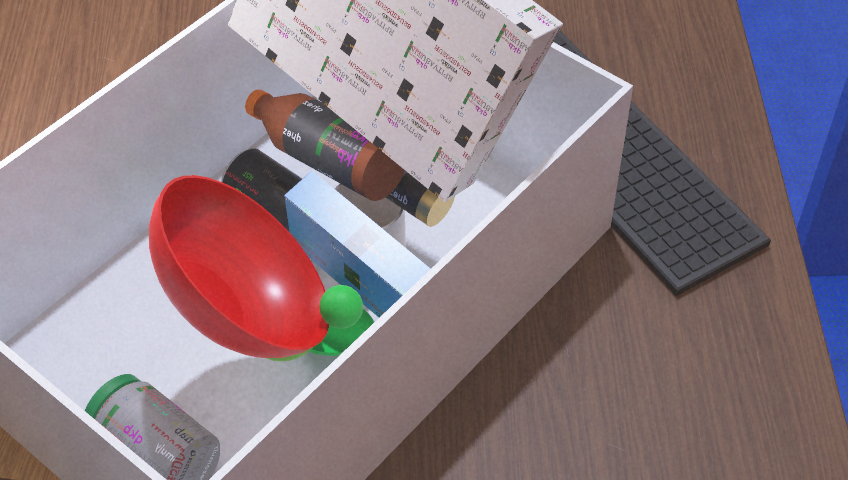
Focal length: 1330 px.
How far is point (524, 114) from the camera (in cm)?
144.1
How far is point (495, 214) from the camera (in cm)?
120.3
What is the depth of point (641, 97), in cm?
160.2
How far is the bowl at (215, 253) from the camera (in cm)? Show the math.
Actual span: about 19.1 cm
Edge pixels: (159, 197), (309, 347)
Span in pixels = sqrt((309 - 159)^2 + (347 - 197)^2) = 212 px
Distance from the camera = focal length * actual span / span in pixels = 1330 * 19.1 / 212 = 119.8 cm
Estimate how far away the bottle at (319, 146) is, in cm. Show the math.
Actual span: about 5.8 cm
Edge pixels: (309, 165), (337, 115)
Span in pixels = sqrt((337 - 309)^2 + (165 - 115)^2) = 57 px
Distance from the camera = focal length * actual span / span in pixels = 1330 * 5.8 / 57 = 135.3 cm
